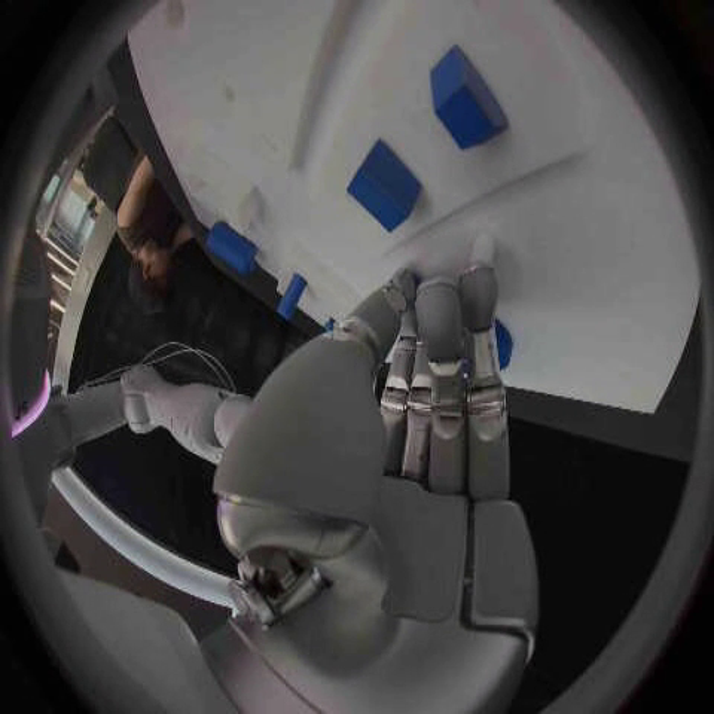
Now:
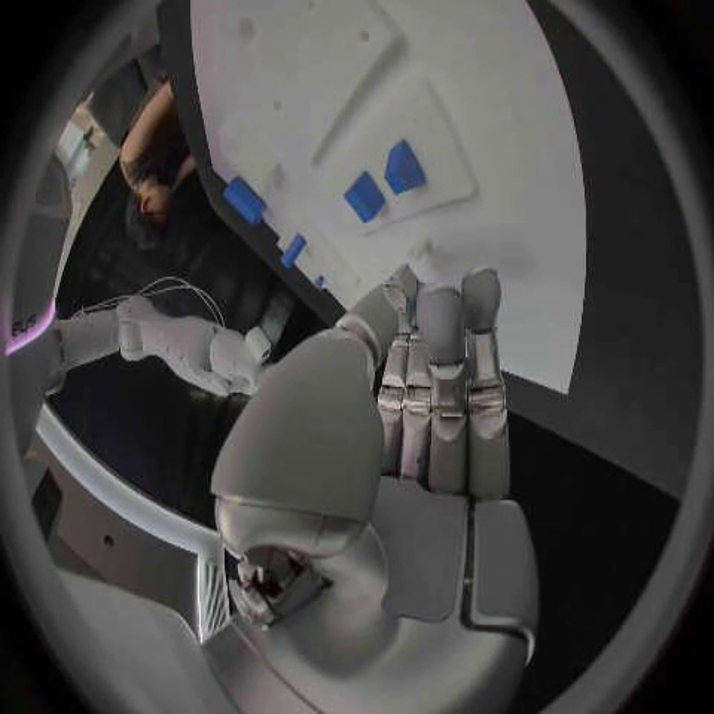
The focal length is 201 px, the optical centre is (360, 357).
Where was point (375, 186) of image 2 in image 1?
[399, 162]
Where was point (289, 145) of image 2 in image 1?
[258, 150]
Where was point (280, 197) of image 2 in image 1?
[266, 231]
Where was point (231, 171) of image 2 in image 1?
[210, 215]
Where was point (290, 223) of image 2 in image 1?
[285, 263]
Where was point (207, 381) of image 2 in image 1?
[214, 456]
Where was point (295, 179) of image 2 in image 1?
[277, 201]
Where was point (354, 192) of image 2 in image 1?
[368, 178]
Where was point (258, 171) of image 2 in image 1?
[229, 202]
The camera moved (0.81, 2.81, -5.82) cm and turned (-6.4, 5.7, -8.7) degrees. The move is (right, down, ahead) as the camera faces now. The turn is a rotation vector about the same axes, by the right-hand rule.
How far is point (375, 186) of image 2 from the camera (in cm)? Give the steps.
In image 1: (399, 162)
Lens distortion: too large to triangulate
Estimated depth ≈ 11.5 cm
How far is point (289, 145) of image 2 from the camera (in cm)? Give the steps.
In image 1: (258, 150)
Lens distortion: too large to triangulate
Estimated depth ≈ 12.6 cm
